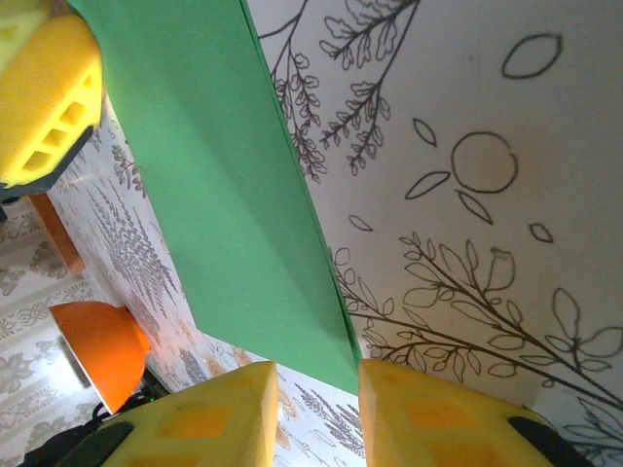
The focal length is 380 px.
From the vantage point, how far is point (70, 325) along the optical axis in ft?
1.066

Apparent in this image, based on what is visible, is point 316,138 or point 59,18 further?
point 59,18

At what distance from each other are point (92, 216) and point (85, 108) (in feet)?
0.565

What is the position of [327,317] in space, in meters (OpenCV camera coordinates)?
(0.003, 0.022, 0.098)

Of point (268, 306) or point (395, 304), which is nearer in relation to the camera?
point (395, 304)

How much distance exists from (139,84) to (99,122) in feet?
0.217

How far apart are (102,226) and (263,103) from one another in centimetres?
24.5

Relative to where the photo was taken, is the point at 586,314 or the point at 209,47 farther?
the point at 209,47

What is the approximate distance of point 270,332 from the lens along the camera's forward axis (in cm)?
12.9

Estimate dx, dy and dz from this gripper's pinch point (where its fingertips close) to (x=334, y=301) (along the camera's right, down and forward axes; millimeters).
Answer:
(4, -19, -1)

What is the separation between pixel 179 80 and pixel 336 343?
0.081m

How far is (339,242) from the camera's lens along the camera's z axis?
8.2cm

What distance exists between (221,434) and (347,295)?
0.130 feet

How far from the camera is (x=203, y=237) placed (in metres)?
0.135

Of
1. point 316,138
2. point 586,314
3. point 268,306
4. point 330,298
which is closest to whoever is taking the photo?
point 586,314

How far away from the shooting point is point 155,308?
266 mm

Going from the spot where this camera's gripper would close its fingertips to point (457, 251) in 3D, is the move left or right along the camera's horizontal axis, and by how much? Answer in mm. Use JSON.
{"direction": "right", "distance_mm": 22}

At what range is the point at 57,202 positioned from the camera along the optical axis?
1.364ft

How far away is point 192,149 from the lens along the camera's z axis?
0.112 metres

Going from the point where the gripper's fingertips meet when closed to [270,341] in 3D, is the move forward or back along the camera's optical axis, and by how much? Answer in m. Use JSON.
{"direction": "forward", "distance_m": 0.040}

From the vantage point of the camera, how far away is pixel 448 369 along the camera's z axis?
74 millimetres

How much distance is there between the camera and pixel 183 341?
0.247 m

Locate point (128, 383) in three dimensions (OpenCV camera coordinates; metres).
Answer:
(-0.173, 0.140, 0.350)

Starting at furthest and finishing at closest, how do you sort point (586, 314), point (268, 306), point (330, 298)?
point (268, 306) → point (330, 298) → point (586, 314)

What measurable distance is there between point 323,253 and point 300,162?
0.021m

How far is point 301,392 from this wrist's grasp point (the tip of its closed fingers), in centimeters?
4.8

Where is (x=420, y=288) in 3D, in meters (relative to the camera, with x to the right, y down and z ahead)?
(0.019, 0.010, 0.070)
